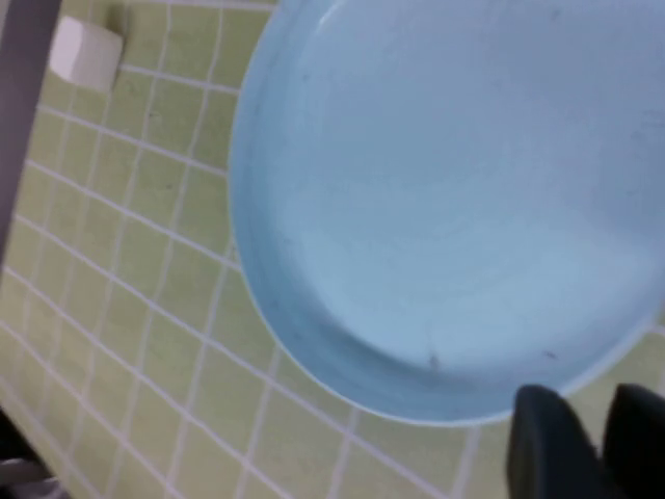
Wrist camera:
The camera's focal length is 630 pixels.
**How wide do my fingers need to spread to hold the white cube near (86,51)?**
About 42 millimetres.

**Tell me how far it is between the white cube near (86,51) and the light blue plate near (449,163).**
About 253 millimetres.

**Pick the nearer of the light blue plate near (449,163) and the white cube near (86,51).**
The light blue plate.

